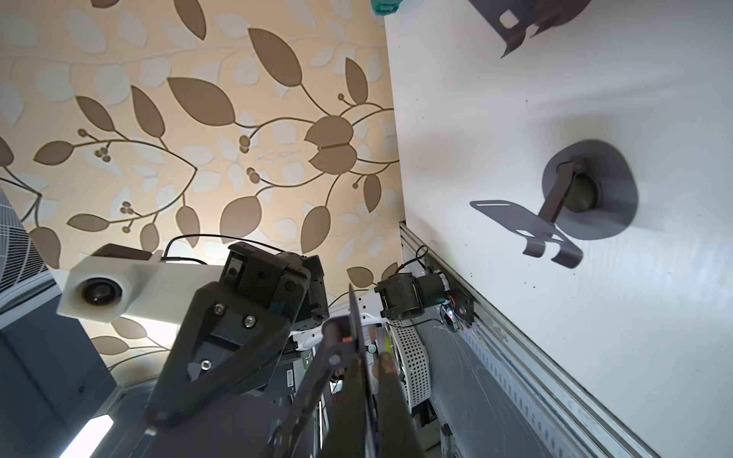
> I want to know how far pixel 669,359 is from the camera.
Seen from the camera, pixel 669,359 lies at a depth of 0.197 m.
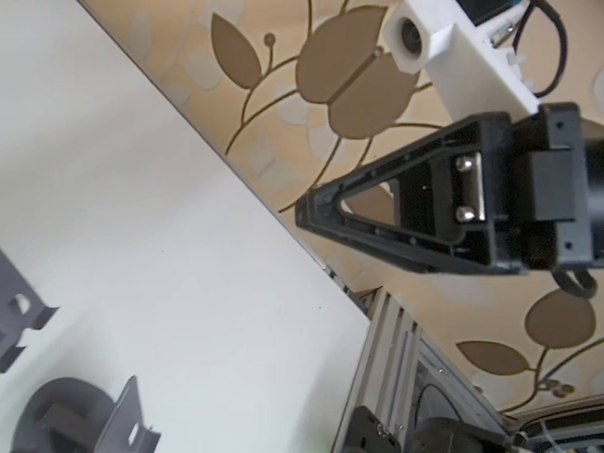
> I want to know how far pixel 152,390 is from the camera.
Seen from the camera, pixel 152,390 lies at a depth of 0.342 m.
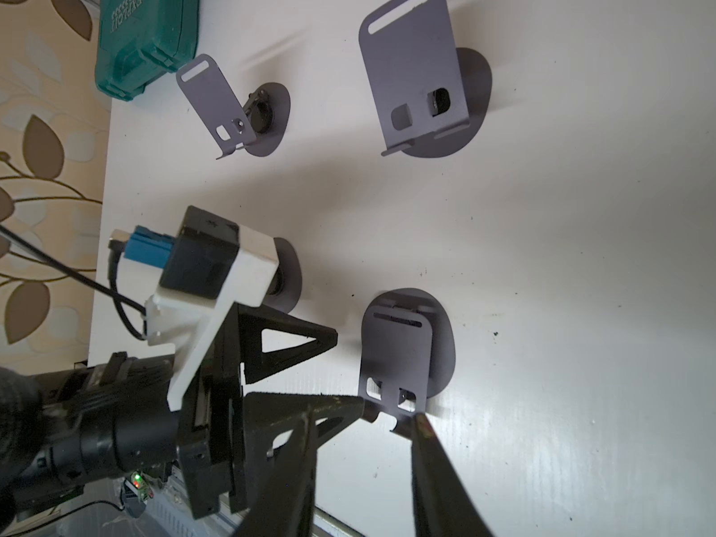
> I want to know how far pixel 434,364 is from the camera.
Seen from the camera, pixel 434,364 lies at a depth of 0.237 m.
